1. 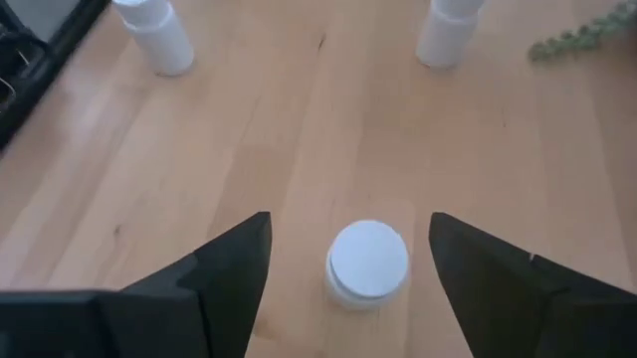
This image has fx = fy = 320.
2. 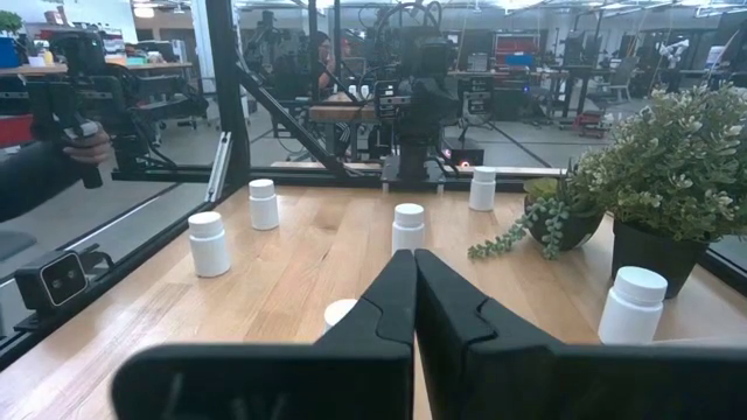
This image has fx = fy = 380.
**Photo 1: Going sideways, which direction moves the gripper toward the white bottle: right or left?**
Left

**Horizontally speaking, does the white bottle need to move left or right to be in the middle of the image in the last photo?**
Left

